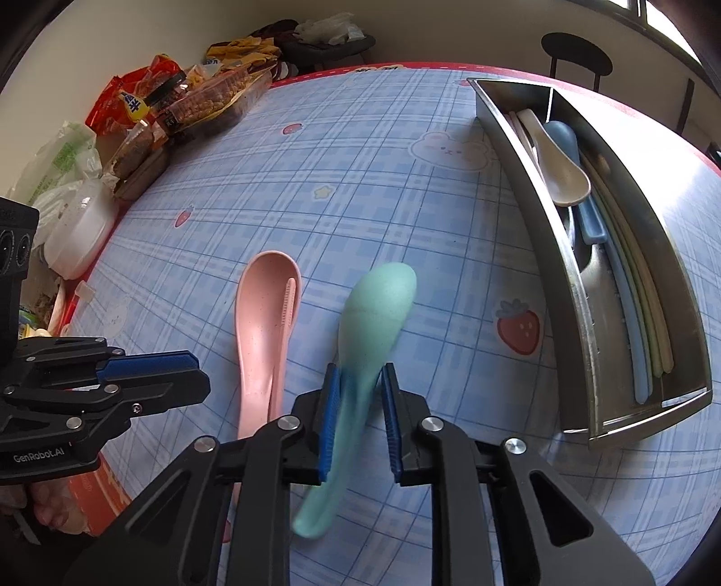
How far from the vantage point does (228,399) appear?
0.148 m

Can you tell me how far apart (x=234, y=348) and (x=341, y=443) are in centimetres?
9.3

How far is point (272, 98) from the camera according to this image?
363mm

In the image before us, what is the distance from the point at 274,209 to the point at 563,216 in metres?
0.218

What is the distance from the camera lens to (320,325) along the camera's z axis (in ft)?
0.508

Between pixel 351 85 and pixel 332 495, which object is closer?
pixel 332 495

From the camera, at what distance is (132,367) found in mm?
96

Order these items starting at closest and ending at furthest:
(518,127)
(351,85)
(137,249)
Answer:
(518,127)
(137,249)
(351,85)

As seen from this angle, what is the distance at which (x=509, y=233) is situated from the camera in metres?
0.150

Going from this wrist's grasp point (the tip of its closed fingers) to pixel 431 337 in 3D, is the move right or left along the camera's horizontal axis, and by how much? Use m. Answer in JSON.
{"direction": "right", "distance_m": 0.036}

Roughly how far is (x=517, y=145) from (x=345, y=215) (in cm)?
12.5

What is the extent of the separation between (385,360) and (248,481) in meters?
0.093

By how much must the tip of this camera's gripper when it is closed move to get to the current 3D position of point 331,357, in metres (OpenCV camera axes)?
(-0.016, -0.006, 0.016)

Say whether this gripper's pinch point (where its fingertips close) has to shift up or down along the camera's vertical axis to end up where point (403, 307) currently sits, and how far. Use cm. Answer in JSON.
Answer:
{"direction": "up", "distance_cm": 3.3}

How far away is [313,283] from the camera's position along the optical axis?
16.8 centimetres

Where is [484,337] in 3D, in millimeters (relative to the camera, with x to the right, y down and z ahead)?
(63, 19, 128)

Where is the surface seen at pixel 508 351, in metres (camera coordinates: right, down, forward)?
(0.074, 0.026, 0.122)

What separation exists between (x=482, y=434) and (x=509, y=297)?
0.237 ft

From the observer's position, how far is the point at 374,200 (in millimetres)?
187

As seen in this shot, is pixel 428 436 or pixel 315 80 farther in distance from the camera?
pixel 315 80

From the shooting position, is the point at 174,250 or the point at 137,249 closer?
the point at 174,250

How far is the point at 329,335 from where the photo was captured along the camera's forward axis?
0.151 meters

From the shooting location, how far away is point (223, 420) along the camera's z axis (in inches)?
5.63

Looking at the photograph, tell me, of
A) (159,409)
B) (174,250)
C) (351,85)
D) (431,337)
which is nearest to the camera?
(159,409)

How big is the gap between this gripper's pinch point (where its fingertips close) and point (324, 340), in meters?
0.032

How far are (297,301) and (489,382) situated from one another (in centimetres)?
11.3

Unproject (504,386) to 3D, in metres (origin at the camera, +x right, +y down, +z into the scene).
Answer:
(0.070, 0.041, 0.116)
